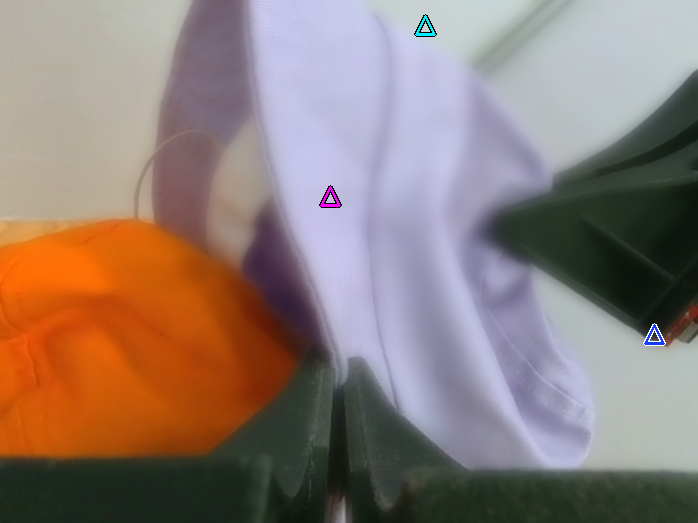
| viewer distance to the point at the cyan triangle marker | 70 centimetres |
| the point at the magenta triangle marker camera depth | 16 centimetres |
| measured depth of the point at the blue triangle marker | 23 centimetres |
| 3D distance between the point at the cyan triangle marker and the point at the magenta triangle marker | 61 centimetres |
